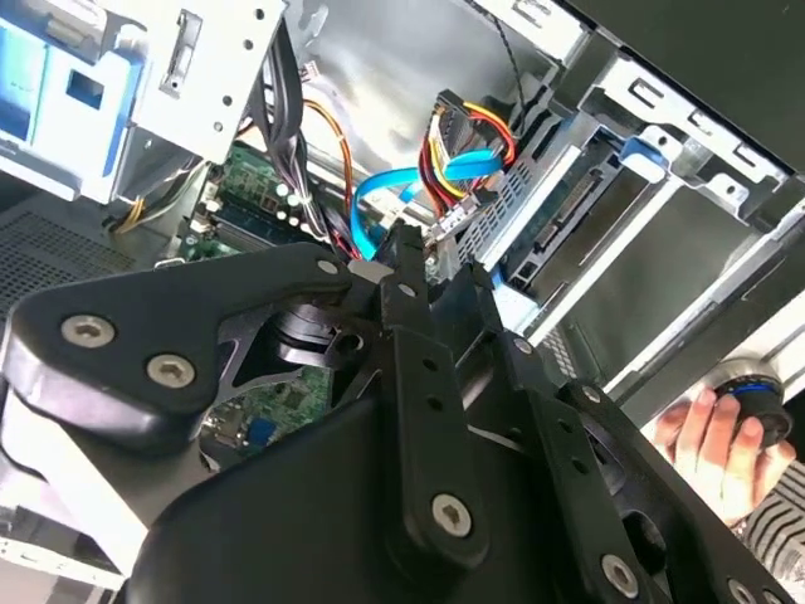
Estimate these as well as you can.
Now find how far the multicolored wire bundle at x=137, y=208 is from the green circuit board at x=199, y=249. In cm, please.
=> 5.2
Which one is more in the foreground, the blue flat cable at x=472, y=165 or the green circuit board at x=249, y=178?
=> blue flat cable
